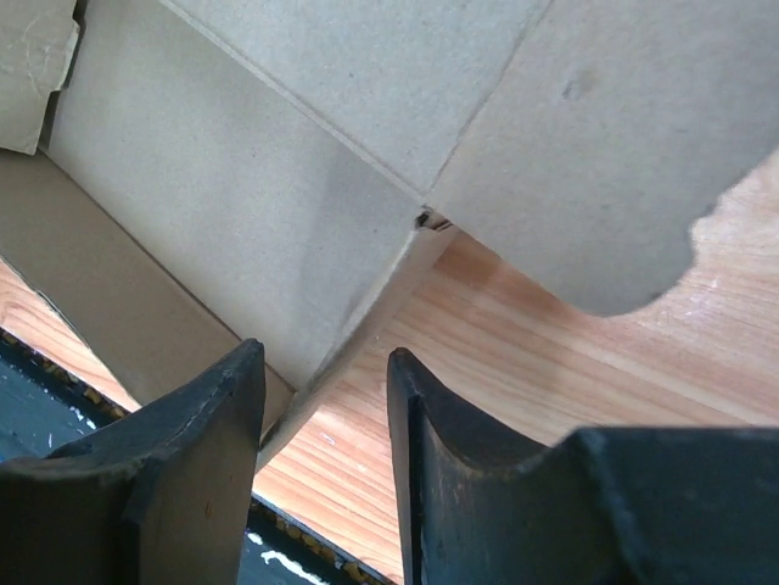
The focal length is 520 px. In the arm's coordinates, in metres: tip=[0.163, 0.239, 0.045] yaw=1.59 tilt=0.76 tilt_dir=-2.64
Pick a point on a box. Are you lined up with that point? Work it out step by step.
Box: at (269, 137)
Going straight down, the gripper lands at: (356, 330)
Gap right in the image ~ -0.035 m
Gap up in the image ~ 0.062 m
Image right, in the arm's axes = (cos(yaw), sin(yaw)) = (cos(1.59), sin(1.59)) = (-0.019, 1.000)
Image up, in the arm's axes = (-sin(yaw), cos(yaw)) = (-1.000, -0.019)
Move = gap right * image right + gap up * image up = -0.035 * (-0.019, 1.000) + 0.062 * (-1.000, -0.019) = (-0.061, -0.036) m
Goal = tip + move = (0.163, 0.239) + (-0.061, -0.036) = (0.102, 0.203) m
Distance to move = sqrt((-0.061)**2 + (-0.036)**2) = 0.071 m
Lined up (within 0.02 m)? 0.071 >= 0.02, so no
